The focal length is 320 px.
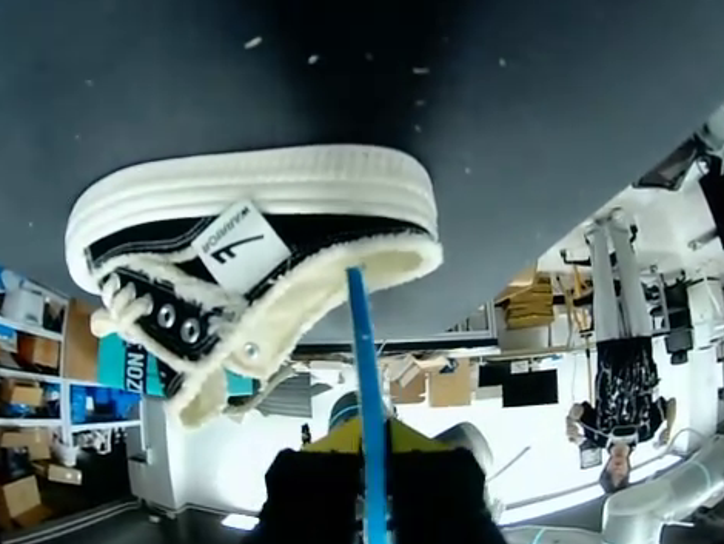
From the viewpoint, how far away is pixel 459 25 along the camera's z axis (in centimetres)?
8.1

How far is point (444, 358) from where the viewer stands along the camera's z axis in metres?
1.54

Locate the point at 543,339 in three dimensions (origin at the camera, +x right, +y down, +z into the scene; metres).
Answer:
(1.894, 0.684, 2.951)

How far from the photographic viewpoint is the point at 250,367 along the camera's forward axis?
0.646ft

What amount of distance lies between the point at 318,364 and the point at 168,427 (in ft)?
9.84

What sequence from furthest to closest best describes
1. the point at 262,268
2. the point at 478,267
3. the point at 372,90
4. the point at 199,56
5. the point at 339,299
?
the point at 478,267 > the point at 339,299 > the point at 262,268 > the point at 372,90 > the point at 199,56

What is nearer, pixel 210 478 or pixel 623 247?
pixel 623 247

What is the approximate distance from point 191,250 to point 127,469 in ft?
16.43

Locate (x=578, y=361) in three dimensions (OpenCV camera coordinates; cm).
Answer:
(218.4, 86.6, 263.9)

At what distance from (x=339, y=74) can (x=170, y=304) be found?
0.13 meters

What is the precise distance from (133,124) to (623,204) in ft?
6.93

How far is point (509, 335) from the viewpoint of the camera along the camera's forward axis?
117.39 inches

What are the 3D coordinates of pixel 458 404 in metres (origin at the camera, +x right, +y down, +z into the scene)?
(0.570, 0.779, 1.738)

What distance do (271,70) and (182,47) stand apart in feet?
0.12

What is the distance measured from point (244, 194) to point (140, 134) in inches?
2.56

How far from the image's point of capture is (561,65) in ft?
0.29

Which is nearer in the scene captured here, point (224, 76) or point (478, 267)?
point (224, 76)

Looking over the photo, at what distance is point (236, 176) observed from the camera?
0.14m

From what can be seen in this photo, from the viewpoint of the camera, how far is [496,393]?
2.90m

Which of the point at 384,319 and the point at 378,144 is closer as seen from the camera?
the point at 378,144

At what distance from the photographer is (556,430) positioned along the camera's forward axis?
2.76 meters

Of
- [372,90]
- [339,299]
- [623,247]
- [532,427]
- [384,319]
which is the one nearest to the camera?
[372,90]

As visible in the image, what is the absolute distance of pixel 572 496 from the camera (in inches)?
100.35
